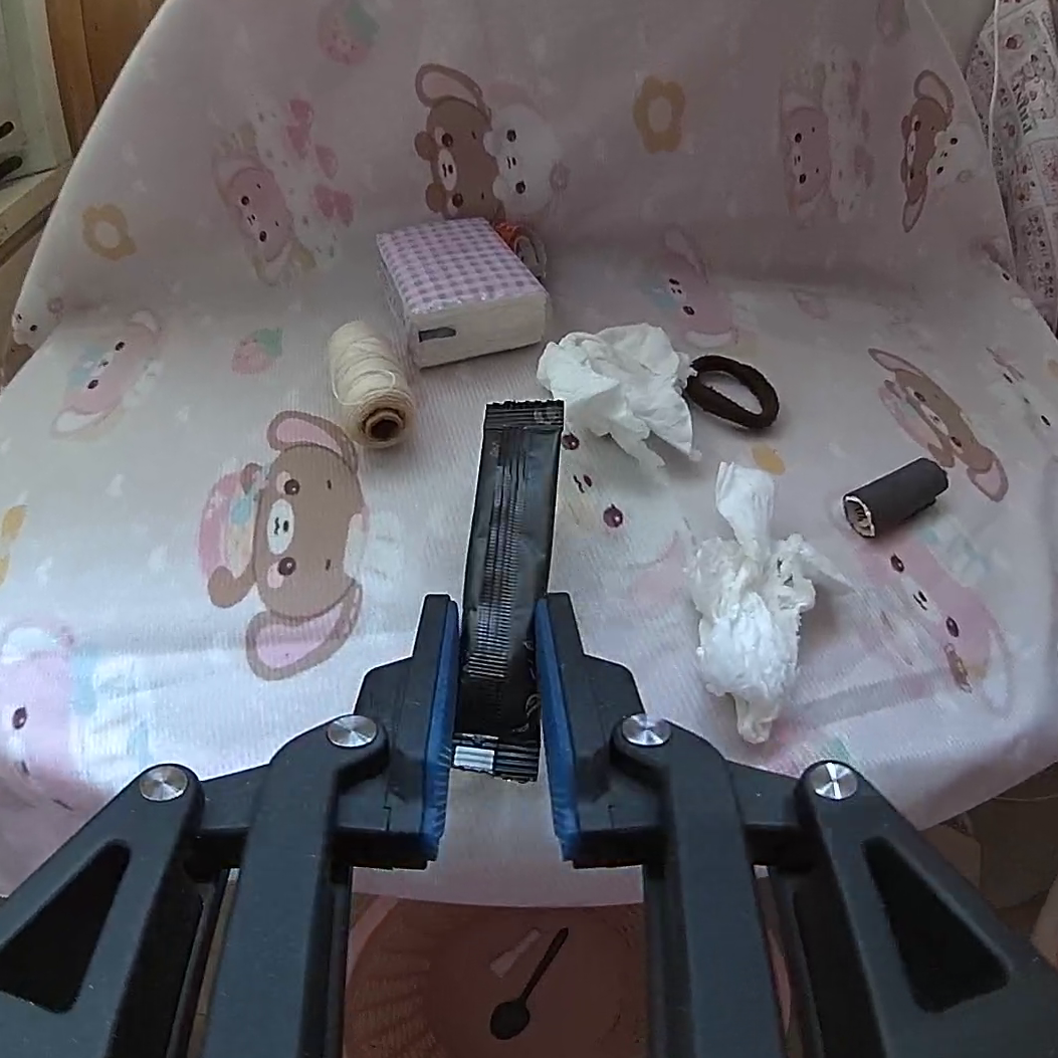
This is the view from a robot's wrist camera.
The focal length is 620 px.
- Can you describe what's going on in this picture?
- A black gripper with blue pads is around a long black packet, in front of a surface draped in pale pink cloth printed with cartoon animals. On the cloth are a spool of cream string, a checked tissue pack, crumpled white tissues, a dark hair tie and a small dark roll. Below the edge is a pinkish basin with a dark spoon in it.
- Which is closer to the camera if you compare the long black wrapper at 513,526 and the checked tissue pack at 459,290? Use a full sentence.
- Between the long black wrapper at 513,526 and the checked tissue pack at 459,290, the one closer to the camera is the long black wrapper.
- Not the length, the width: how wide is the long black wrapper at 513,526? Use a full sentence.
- Measured across, the long black wrapper at 513,526 comes to 0.018 metres.
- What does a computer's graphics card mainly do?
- It processes and produces the images shown on the screen.
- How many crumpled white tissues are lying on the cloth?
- There are two crumpled white tissues.
